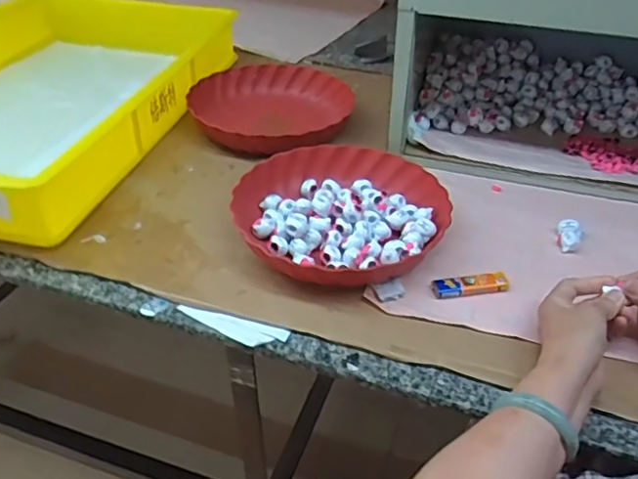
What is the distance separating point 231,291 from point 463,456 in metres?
0.298

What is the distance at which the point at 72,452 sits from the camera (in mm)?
1130

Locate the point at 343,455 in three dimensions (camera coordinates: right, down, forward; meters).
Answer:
(0.053, 0.464, 1.226)

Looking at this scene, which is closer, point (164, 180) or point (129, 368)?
point (164, 180)

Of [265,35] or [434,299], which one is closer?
[434,299]

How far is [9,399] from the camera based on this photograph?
139.7 cm

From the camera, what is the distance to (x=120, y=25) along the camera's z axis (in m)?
1.117

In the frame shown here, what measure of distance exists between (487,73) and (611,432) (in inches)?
25.11

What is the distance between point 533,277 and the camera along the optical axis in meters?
0.620

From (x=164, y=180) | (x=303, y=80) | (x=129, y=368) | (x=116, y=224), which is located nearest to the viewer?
(x=116, y=224)

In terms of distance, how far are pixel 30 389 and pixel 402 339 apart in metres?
1.188

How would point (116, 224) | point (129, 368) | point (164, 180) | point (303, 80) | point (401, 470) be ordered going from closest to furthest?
point (116, 224) < point (164, 180) < point (303, 80) < point (401, 470) < point (129, 368)

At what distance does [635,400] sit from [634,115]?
1.694 ft

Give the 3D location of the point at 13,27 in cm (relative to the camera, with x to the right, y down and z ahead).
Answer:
(-54.3, -37.6, 104.3)

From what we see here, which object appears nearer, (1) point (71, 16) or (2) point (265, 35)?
(1) point (71, 16)

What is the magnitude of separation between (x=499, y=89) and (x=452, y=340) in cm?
53.4

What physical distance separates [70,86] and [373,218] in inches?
25.07

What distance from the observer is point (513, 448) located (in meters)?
0.388

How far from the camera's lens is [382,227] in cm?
65.7

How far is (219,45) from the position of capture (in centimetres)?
110.3

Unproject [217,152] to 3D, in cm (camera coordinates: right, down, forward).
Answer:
(-14.4, -12.3, 82.1)

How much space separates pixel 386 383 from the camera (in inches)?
20.31

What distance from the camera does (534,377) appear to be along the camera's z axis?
1.477 feet
